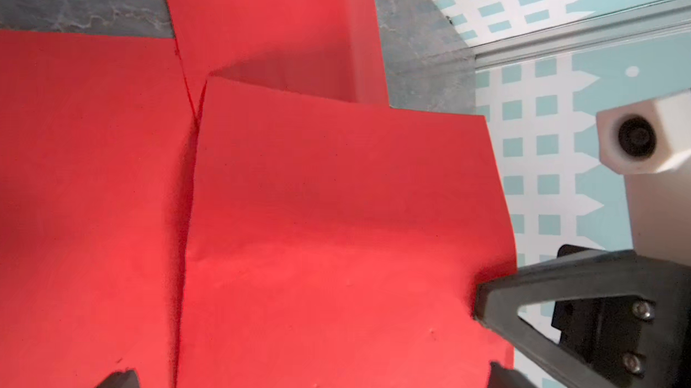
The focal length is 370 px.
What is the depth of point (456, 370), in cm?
16.8
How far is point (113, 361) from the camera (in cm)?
13.8
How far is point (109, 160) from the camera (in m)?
0.139
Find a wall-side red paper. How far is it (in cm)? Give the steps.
Pixel: (351, 227)
Edge pixels: (184, 301), (470, 315)
Apparent size = √((470 − 184)² + (315 − 301)²) = 286 px
Physical size ≈ 12.8 cm
Distance from the camera = focal length × physical size ÷ apparent size = 370 × 12.8 ÷ 286 = 16.6 cm
